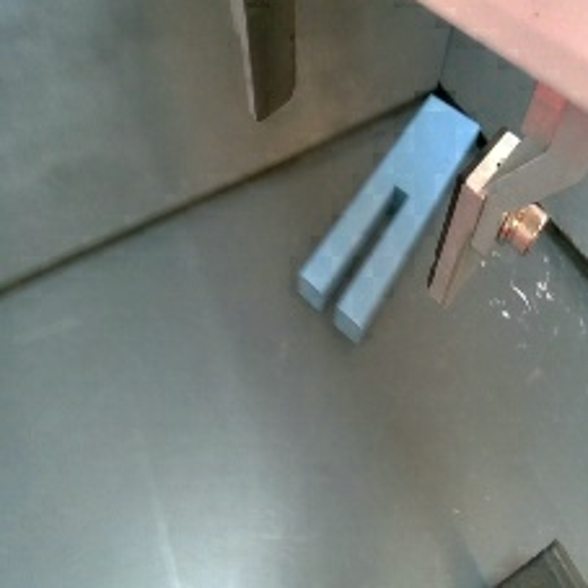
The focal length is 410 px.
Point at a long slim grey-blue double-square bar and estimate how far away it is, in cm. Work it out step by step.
Position in the image: (413, 180)
Edge pixels: (355, 195), (421, 235)
Span in pixels = sqrt((421 - 355)**2 + (235 - 195)**2) = 77 px
True span ~ 4.3 cm
Distance = focal length * true span / span in pixels = 410 * 4.3 / 77 = 22.9 cm
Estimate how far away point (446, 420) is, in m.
0.20
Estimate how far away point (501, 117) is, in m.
0.28
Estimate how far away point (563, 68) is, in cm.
6.2
